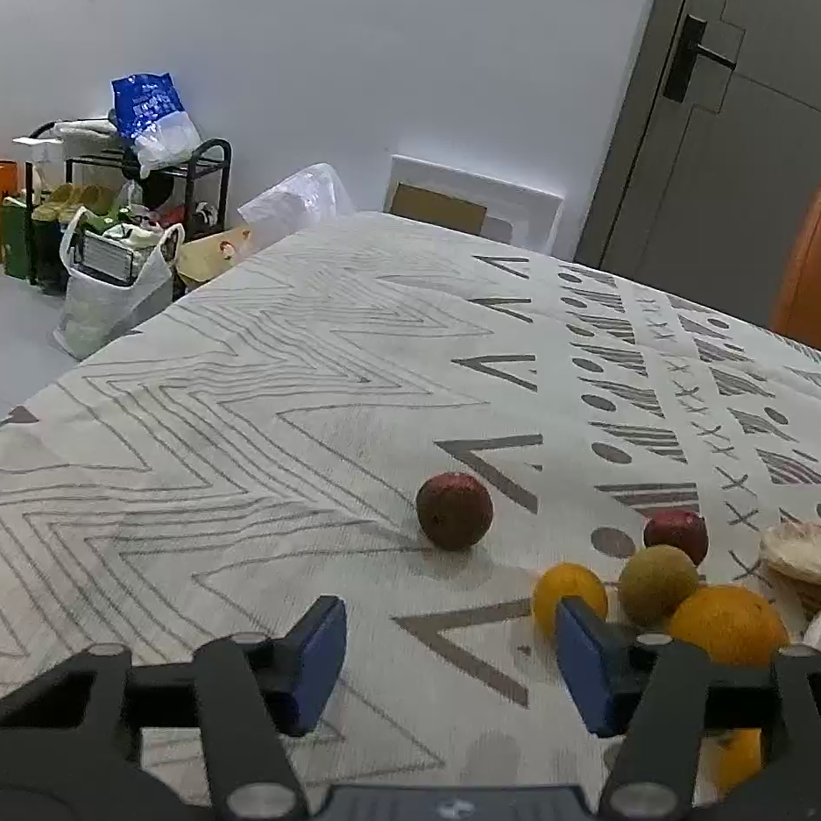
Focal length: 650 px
<question>Sliding the greenish fruit @ [658, 583] straight sideways out of the frame, which way is the longer trip, right or left?
A) right B) left</question>
<answer>B</answer>
<question>Which direction, left or right as seen in the image, should the dark red fruit @ [454, 510] be nudged to get it farther from the greenish fruit @ [658, 583]?
A) left B) right</question>
<answer>A</answer>
<question>Which direction, right or left, would you tug the rack @ [210, 167] to get it nearer the middle of the image?
A) right B) left</question>
<answer>A</answer>
